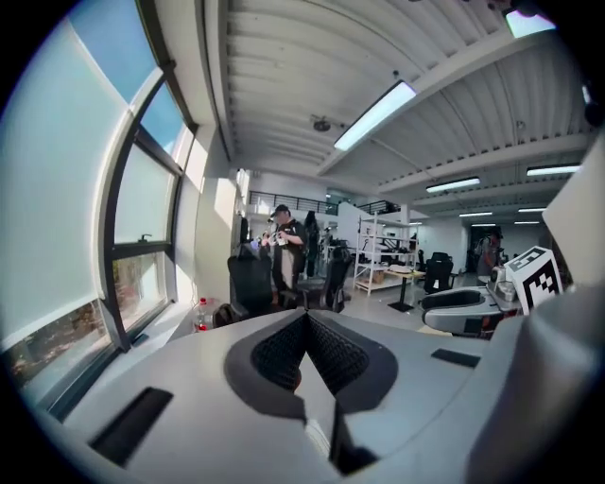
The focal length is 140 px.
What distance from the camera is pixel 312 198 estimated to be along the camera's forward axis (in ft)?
17.57

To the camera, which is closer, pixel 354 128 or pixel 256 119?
pixel 354 128

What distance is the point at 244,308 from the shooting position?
103.2 centimetres

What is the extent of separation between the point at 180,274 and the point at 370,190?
413.5 cm

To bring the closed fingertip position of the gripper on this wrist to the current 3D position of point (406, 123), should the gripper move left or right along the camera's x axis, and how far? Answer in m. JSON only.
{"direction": "right", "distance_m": 1.350}

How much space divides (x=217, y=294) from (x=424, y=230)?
245.41 inches

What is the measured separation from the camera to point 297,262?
1.87m

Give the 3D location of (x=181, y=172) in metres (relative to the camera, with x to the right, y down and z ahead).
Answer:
(-1.347, -0.766, 1.217)

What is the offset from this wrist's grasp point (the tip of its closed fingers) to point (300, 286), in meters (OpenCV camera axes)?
(-0.050, 0.473, 1.509)

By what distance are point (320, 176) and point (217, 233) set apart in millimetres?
2433

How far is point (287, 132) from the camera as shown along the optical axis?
1.90 metres

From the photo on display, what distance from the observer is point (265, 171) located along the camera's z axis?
107.35 inches

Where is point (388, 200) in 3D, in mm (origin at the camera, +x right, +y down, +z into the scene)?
(2450, -1174, 3706)

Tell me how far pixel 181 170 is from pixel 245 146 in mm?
1422

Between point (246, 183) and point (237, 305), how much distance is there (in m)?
4.98

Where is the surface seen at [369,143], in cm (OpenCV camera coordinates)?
(106.3, -160.6, 195.5)

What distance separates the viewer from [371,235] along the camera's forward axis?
3.18 m

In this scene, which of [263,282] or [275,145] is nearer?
[263,282]

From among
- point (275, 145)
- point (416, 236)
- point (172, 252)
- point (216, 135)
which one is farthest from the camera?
point (416, 236)

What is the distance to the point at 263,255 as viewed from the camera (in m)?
1.57

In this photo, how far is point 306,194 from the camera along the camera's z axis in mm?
5337

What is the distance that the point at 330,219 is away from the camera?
524.5 centimetres

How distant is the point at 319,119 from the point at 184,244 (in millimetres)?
2280

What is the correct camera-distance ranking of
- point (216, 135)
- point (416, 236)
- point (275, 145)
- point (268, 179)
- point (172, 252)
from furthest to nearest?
1. point (268, 179)
2. point (416, 236)
3. point (275, 145)
4. point (216, 135)
5. point (172, 252)

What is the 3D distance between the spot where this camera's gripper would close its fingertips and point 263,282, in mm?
1534

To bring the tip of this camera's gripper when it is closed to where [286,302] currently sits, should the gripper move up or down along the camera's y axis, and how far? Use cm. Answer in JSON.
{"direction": "down", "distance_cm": 59.4}

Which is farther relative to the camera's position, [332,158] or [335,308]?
[332,158]
